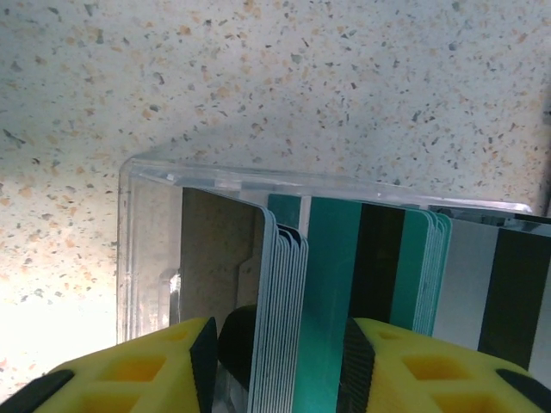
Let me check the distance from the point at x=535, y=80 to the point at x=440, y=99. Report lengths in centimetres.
6.2 cm
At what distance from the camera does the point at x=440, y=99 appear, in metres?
0.157 m
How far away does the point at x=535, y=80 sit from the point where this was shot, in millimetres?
173 mm
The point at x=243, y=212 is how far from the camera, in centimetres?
8.1 cm
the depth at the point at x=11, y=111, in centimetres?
10.8 cm
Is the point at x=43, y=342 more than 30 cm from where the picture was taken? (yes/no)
no
